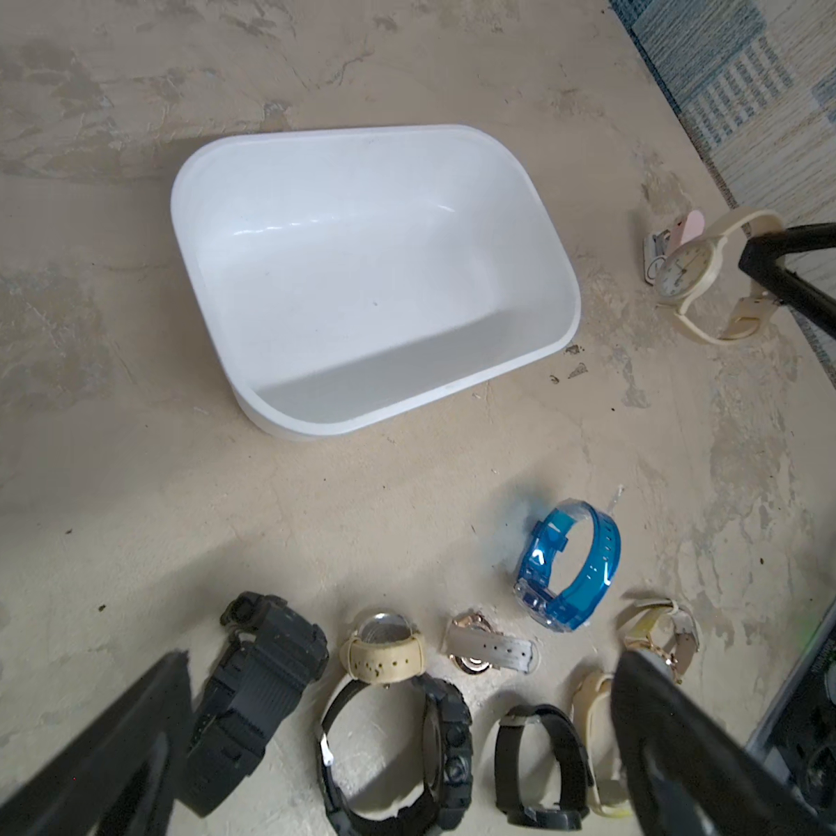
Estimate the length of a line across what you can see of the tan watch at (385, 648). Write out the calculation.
Physical size ≈ 4.3 cm
Edges: (342, 663), (422, 636)
Size in the image = √((422 − 342)² + (663 − 636)²) = 84 px
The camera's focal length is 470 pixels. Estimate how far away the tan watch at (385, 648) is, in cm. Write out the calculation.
Depth = focal length × physical size ÷ size in the image = 470 × 4.3 ÷ 84 = 24.1 cm
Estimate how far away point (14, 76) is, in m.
0.281
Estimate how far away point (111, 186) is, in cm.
28.4
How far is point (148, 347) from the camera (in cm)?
26.6
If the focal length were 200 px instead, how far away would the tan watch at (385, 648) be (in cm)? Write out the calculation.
Depth = focal length × physical size ÷ size in the image = 200 × 4.3 ÷ 84 = 10.2 cm
